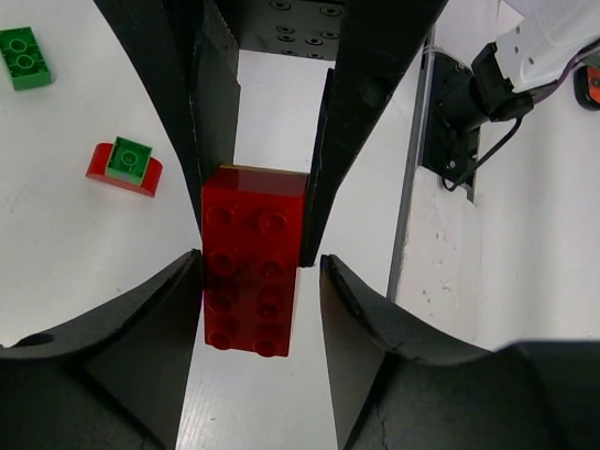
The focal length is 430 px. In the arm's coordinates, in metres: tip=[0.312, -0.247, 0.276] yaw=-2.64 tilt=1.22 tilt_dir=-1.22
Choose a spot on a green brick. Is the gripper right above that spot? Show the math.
Green brick: pixel (23, 57)
Going straight down, the gripper lands at: (259, 261)
Error right in the image ≈ -0.136 m
Error up in the image ≈ 0.210 m
Image right, in the arm's axes = (cos(yaw), sin(yaw)) = (cos(-2.64), sin(-2.64)) = (-0.877, -0.481)
Image up, in the arm's axes = (-sin(yaw), cos(yaw)) = (0.481, -0.877)
Move = error right · image right + error up · image up = -0.136 · (-0.877, -0.481) + 0.210 · (0.481, -0.877) = (0.220, -0.119) m
Goal = tip + move = (0.312, -0.247) + (0.220, -0.119) = (0.532, -0.366) m
Distance to move = √(0.220² + (-0.119)²) = 0.250 m
Lined up (within 0.02 m)? 0.250 ≥ 0.02, so no
